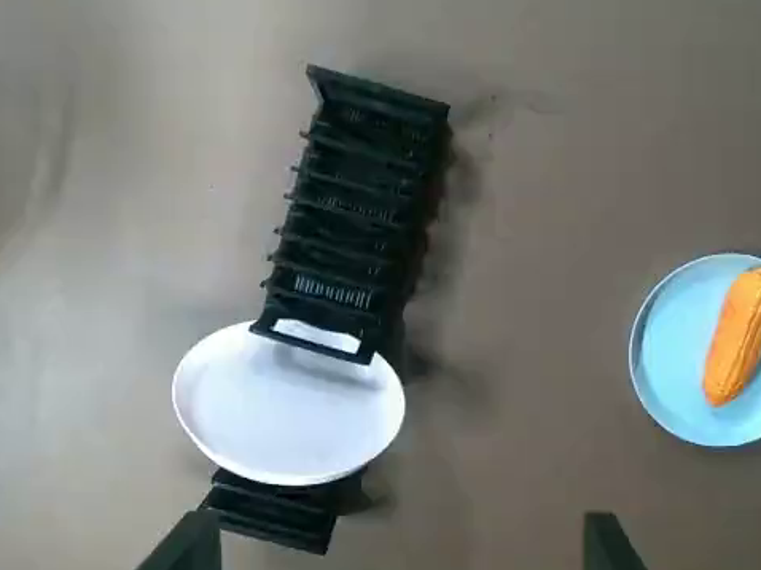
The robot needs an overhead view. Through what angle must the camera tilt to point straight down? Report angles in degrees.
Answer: about 6°
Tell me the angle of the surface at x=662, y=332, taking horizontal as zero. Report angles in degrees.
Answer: about 1°
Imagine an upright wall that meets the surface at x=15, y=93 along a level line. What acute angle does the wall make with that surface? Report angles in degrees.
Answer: about 90°
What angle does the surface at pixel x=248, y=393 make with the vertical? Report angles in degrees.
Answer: about 20°
